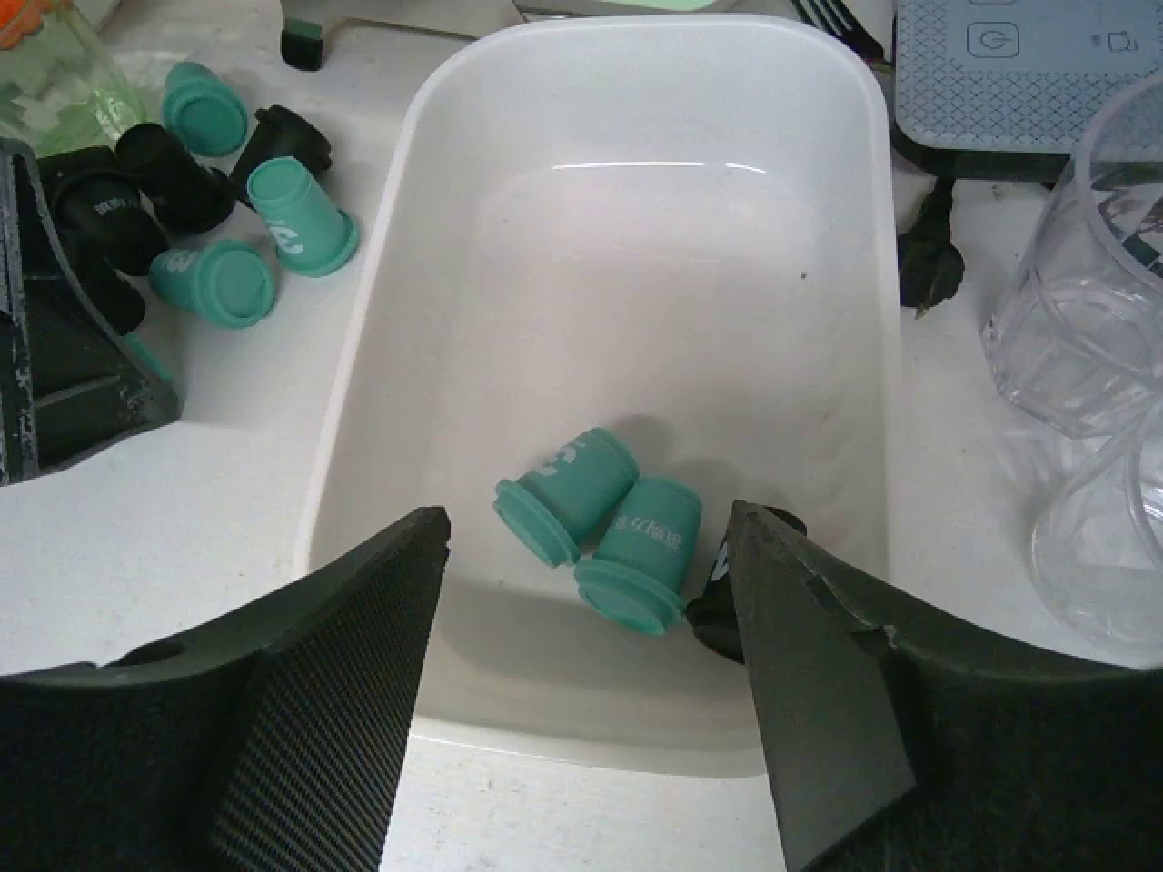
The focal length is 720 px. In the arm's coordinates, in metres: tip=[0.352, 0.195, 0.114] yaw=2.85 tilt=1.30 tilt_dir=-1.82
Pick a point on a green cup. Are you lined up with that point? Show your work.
Green cup: at (555, 507)
Where the gripper would land if lowered straight down: (605, 598)
Gap right in the picture ≈ -0.016 m
Gap up in the picture ≈ 0.028 m
Picture right, in the arm's axes = (cos(yaw), sin(yaw)) = (cos(2.85), sin(2.85)) = (-0.958, 0.287)
Picture up, in the arm's axes = (-sin(yaw), cos(yaw)) = (-0.287, -0.958)
Move = gap right × picture right + gap up × picture up = -0.016 × (-0.958, 0.287) + 0.028 × (-0.287, -0.958) = (0.007, -0.031) m
Target = tip + move = (0.352, 0.195) + (0.007, -0.031) = (0.359, 0.164) m
Length of the move = √(0.007² + (-0.031)²) = 0.032 m
Lined up (within 0.02 m)? 0.032 ≥ 0.02, so no
